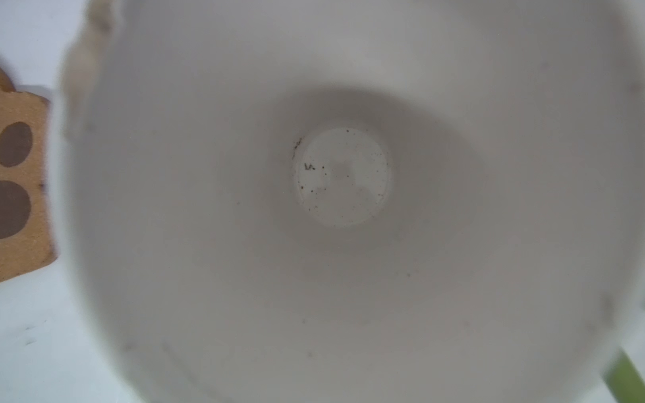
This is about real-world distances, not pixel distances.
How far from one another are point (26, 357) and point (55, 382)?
22 millimetres

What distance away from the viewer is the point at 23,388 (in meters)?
0.167

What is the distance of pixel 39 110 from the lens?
153 millimetres

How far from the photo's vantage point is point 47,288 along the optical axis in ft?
0.535

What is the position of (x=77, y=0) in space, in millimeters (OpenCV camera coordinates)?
(-141, -109, 155)

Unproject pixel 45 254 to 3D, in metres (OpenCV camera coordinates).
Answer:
(-0.156, 0.027, 0.158)

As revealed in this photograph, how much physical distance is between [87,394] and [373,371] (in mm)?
187

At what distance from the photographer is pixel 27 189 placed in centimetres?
15.6

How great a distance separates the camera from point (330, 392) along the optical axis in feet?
0.217

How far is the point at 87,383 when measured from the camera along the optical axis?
16.4 cm

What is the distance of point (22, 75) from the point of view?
159mm

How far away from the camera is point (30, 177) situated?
0.155 metres

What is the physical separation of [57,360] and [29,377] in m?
0.019

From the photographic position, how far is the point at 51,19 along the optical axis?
0.514 ft

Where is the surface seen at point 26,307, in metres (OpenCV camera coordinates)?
(-0.171, 0.057, 0.164)
